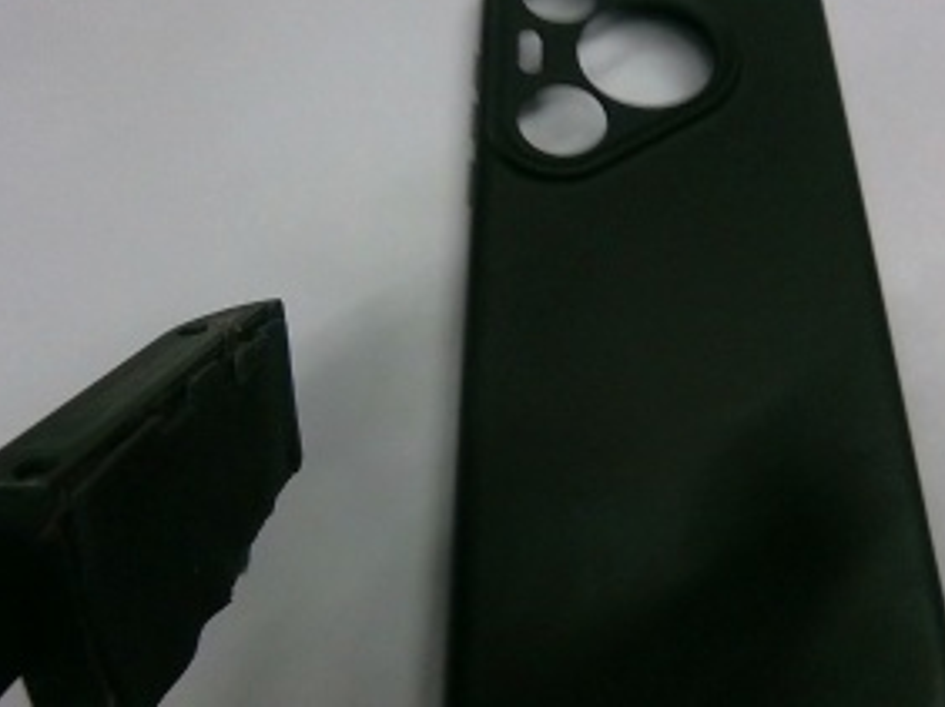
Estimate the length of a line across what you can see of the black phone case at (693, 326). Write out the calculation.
Real size ≈ 7.4 cm
Edge pixels: (467, 326), (886, 326)
Size in the image = 886 - 467 = 419 px
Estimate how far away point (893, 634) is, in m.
0.108
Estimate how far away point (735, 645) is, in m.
0.107
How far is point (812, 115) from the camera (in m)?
0.146
